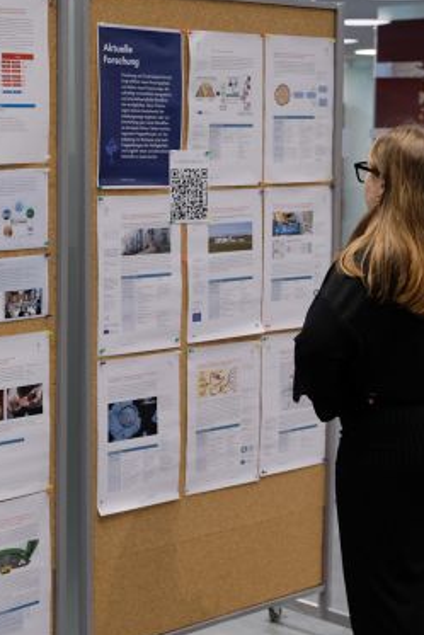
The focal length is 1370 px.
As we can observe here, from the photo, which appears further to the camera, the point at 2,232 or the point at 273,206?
the point at 273,206

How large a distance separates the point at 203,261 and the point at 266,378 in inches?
17.8

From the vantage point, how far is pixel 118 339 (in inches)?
141

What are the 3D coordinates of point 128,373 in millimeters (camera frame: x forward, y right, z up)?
(3617, -221, -149)

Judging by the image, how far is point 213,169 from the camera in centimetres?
376

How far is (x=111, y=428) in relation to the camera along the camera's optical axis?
360cm

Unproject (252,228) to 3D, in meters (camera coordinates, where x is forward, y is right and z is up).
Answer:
(3.89, 0.12, 0.25)

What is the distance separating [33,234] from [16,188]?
0.40 feet

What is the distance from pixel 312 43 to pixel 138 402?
3.93ft

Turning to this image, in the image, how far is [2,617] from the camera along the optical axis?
3422 mm

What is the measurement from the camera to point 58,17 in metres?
3.36

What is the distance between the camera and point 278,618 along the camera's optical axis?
4.48 m

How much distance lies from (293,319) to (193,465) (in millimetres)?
561

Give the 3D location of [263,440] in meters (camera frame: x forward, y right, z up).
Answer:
(4.02, 0.15, -0.36)

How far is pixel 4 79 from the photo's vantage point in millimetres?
3246

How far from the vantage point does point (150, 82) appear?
356 cm

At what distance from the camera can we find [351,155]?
13.7m

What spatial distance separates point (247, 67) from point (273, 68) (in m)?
0.11

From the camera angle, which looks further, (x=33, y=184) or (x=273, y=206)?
(x=273, y=206)

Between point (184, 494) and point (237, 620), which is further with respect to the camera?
point (237, 620)

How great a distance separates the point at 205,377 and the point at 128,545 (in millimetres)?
514
